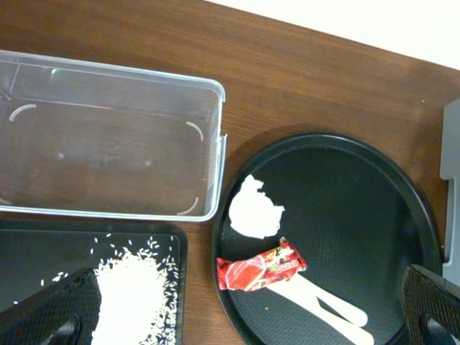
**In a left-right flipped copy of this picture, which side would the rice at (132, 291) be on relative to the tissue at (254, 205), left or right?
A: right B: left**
A: right

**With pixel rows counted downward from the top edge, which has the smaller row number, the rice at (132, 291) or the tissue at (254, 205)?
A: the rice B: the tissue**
B: the tissue

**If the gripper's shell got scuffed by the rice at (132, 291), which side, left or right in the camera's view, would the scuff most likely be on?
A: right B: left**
B: left

